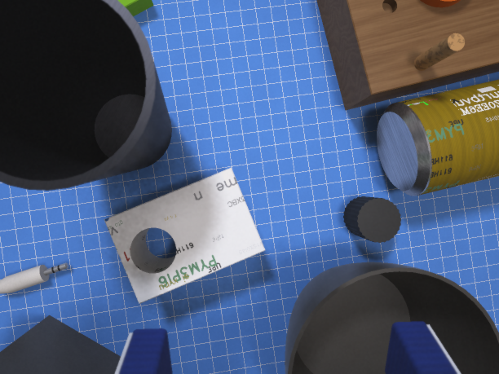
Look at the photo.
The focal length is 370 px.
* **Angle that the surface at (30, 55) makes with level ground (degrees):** 84
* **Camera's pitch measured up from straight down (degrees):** 4
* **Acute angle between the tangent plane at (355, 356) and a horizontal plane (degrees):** 0
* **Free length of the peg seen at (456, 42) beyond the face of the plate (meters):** 0.029
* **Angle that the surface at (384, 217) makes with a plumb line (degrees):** 90
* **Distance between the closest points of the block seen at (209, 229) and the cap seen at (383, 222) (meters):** 0.054
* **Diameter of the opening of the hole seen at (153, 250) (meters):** 0.023
